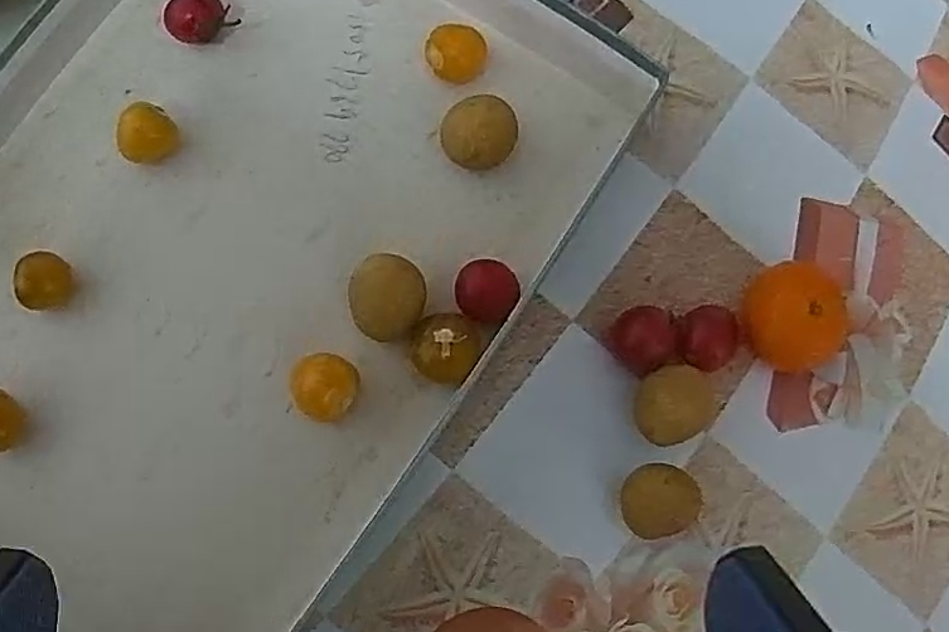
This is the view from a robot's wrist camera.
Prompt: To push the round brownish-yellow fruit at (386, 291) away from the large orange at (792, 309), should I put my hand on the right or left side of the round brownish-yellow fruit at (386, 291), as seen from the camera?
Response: right

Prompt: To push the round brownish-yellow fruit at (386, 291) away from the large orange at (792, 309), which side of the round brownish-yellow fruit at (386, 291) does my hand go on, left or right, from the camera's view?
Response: right

